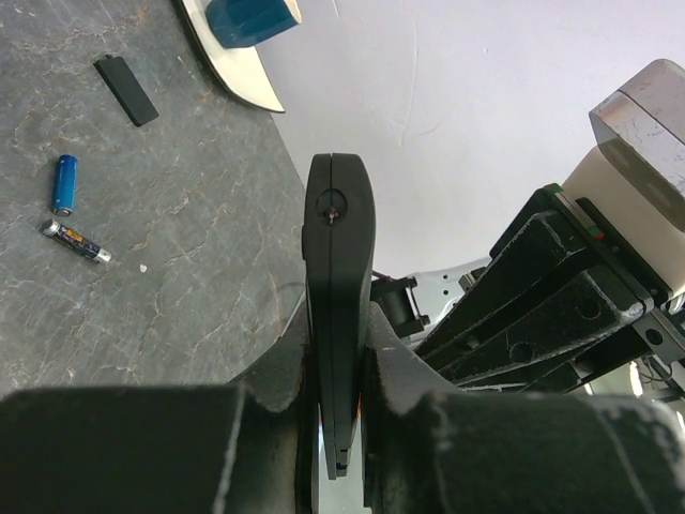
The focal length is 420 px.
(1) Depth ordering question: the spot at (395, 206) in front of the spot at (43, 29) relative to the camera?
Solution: no
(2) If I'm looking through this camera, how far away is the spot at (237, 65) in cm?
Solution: approximately 61.1cm
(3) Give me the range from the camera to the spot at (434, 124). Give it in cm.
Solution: approximately 73.2cm
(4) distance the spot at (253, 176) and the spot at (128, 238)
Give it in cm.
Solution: approximately 27.0cm
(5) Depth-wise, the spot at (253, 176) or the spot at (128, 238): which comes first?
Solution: the spot at (128, 238)
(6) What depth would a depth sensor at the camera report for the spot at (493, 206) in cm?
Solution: approximately 77.3cm
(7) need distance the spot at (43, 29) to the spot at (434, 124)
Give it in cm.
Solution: approximately 57.2cm
